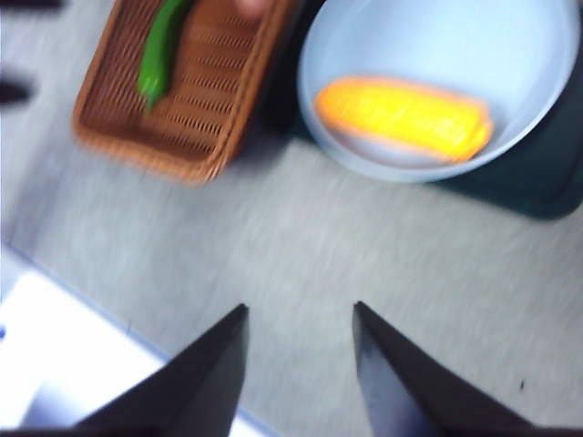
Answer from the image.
**Question:** Would pulling the corn at pixel [444, 125] toward the green chili pepper at pixel [157, 67] mean dragging it to the right in the image?
**Answer:** no

**Question:** If I exchange the positions of the green chili pepper at pixel [157, 67] and the corn at pixel [444, 125], which way does the green chili pepper at pixel [157, 67] travel in this photo, right or left?
**Answer:** right

**Question:** If the gripper traveled in a straight line from the camera to each object, which trip would be longer, the corn at pixel [444, 125] or the green chili pepper at pixel [157, 67]?
**Answer:** the green chili pepper

**Question:** If a sensor reports each object's distance from the lens in meters, which reading would be lower, the green chili pepper at pixel [157, 67] or the corn at pixel [444, 125]?
**Answer:** the corn

